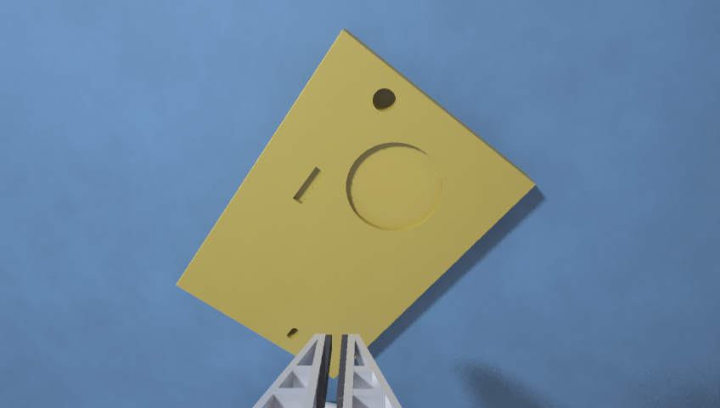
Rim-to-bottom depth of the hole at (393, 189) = 0.4 cm
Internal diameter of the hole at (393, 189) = 5.4 cm
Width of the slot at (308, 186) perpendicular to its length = 0.6 cm
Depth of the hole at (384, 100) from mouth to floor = 1.4 cm
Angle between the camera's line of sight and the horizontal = 65°
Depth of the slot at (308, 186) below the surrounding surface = 0.3 cm
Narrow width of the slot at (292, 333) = 0.5 cm
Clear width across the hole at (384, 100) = 1.2 cm
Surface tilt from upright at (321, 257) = 90°
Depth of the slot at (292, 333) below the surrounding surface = 0.7 cm
